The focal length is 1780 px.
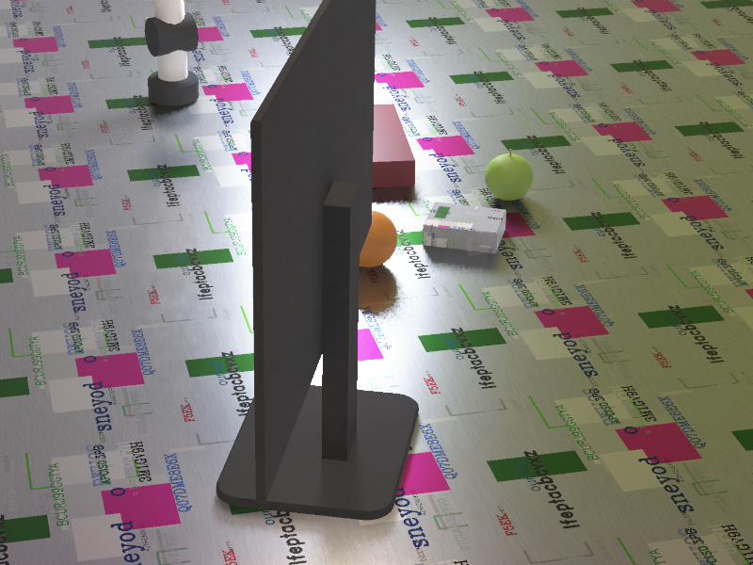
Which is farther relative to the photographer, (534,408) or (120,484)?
(534,408)

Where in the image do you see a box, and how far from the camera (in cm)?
(464, 227), 215.2 cm

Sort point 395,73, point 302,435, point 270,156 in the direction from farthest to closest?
point 395,73 > point 302,435 > point 270,156

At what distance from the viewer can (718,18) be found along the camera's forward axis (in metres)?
2.954

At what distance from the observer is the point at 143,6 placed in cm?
295.4

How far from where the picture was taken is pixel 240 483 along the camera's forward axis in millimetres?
1683

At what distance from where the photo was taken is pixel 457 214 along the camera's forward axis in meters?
2.186

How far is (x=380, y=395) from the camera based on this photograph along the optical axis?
6.012ft

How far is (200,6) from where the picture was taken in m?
2.960

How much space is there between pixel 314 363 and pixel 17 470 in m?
0.316

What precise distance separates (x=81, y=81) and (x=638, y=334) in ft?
3.438

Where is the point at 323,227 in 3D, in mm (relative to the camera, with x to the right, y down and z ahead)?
(-48, -50, 1611)

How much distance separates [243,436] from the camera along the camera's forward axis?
5.764ft

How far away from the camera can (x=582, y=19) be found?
2.937 meters

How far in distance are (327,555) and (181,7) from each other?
113.8 centimetres

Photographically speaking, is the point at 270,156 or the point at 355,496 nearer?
the point at 270,156

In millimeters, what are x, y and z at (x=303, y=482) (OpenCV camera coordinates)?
(-69, 190, 1686)

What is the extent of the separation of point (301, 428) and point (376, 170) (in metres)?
0.613
